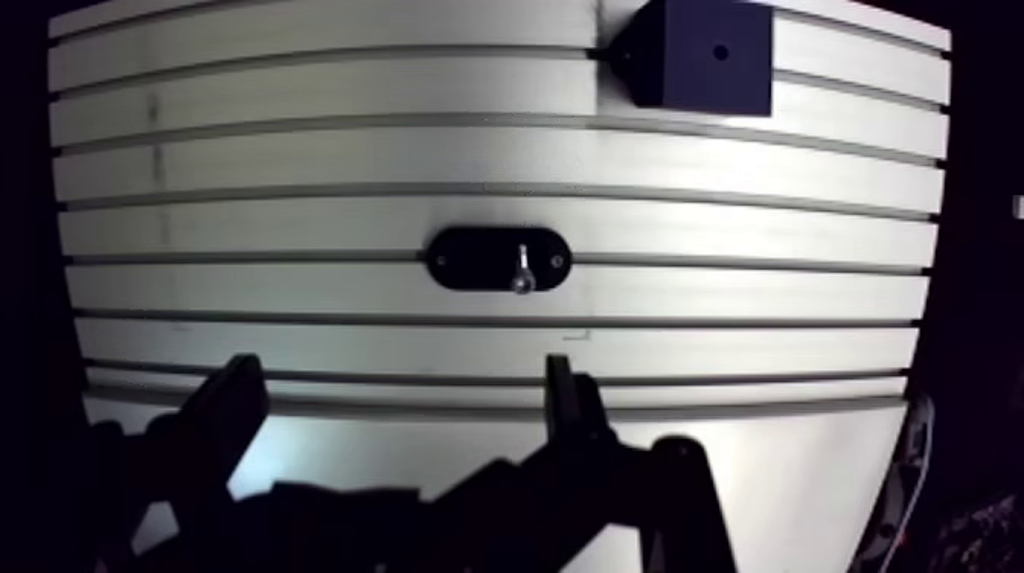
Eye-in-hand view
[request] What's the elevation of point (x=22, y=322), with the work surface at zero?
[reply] 44 millimetres
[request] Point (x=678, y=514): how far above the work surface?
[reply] 337 millimetres
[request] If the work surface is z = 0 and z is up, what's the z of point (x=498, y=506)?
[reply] 337 millimetres
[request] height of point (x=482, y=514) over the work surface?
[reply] 339 millimetres
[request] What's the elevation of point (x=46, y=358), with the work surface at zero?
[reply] 31 millimetres
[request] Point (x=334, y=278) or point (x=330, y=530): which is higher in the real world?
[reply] Point (x=330, y=530)
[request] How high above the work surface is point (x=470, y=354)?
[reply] 0 millimetres
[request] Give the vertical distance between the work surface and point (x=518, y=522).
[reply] 339 millimetres
